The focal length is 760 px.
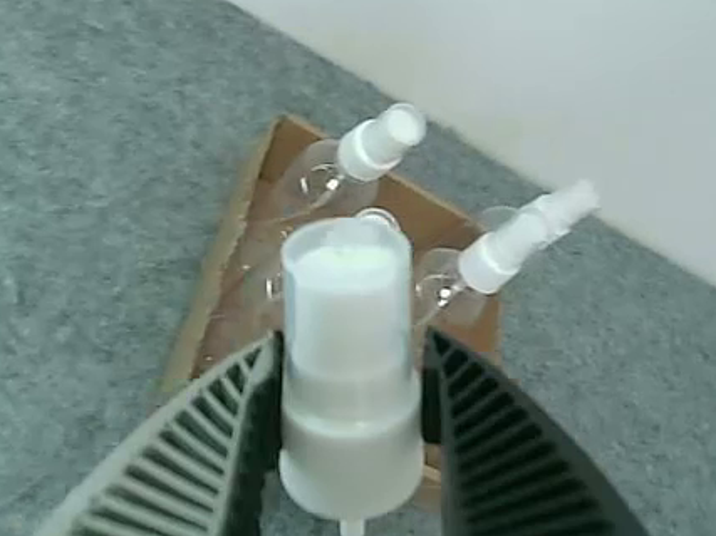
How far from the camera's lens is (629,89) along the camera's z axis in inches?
18.53

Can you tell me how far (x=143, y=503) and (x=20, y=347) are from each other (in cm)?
27.5

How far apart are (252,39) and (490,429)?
43.1 centimetres

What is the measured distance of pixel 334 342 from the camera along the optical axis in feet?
0.38

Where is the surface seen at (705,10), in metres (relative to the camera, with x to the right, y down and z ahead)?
(0.194, -0.144, 0.419)

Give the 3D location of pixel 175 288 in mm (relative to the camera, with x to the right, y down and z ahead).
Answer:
(-93, 11, 390)

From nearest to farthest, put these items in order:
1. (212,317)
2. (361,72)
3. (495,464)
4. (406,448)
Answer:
(495,464) < (406,448) < (212,317) < (361,72)

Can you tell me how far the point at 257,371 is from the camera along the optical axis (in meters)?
0.12

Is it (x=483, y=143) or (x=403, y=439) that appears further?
(x=483, y=143)

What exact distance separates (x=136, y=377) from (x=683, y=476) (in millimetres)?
371

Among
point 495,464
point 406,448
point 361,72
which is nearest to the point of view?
point 495,464

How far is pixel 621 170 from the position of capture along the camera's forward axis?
1.717ft

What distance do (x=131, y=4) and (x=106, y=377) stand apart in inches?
9.11

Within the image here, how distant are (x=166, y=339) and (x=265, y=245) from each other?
0.07 meters

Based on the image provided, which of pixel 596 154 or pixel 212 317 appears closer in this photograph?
pixel 212 317

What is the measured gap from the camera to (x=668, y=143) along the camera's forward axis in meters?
0.50

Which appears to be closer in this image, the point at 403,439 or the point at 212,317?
the point at 403,439

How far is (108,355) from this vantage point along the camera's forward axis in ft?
1.17

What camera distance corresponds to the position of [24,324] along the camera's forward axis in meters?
0.34

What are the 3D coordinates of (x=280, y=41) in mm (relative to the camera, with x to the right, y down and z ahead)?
(-50, -148, 497)

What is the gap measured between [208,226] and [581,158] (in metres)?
0.27

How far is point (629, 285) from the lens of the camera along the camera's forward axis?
1.871ft

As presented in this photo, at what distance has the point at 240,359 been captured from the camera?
122 millimetres
